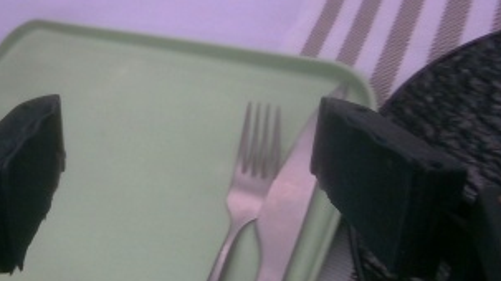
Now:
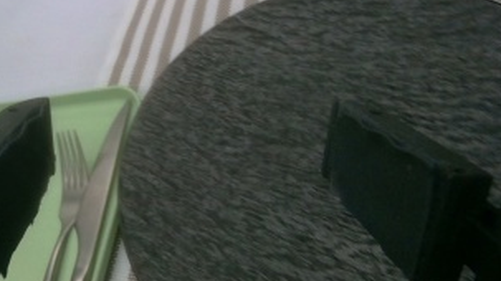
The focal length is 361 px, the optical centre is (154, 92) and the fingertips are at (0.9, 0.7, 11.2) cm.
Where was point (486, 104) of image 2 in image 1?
out of view
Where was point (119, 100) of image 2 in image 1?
[329, 79]
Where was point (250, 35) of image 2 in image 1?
out of view
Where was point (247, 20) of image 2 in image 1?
out of view
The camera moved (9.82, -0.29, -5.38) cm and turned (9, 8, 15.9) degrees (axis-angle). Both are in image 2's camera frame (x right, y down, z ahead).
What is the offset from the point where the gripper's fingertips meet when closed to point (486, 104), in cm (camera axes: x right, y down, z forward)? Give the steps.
Match in image 1: out of view, so can't triangulate
Depth ≈ 14.5 cm
Right of the camera ≈ 13.5 cm
Down from the camera ≈ 0.5 cm
Offset = (right, down, depth) - fingertips = (13.5, 0.5, 14.5) - (0.9, 0.7, 11.2) = (12.6, -0.2, 3.3) cm
Between the fingers? no
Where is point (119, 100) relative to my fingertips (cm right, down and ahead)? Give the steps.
Match in image 1: (329, 79)
Lens distortion: small
With the camera's turn undone = (329, 79) rotated by (-9, -8, -15.9) degrees = (269, 96)
Parallax in x = 269 - 119 = 150 px
Pixels from centre = 269 - 154 = 115 px
Depth = (focal length * move right - pixels from centre * move ahead) / parallax = (361 * 9.82 - 115 * (-5.38)) / 150 = (3545.02 - (-618.7)) / 150 = 4163.72 / 150 = 27.8 cm
Right of the camera = (x - centre x) * depth / focal length = (119 - 154) * 27.8 / 361 = -2.7 cm
Down from the camera = (y - centre y) * depth / focal length = (100 - 92) * 27.8 / 361 = 0.6 cm
Offset = (right, down, depth) - fingertips = (-2.7, 0.6, 27.8) - (0.9, 0.7, 11.2) = (-3.6, -0.1, 16.6) cm
Between the fingers? no
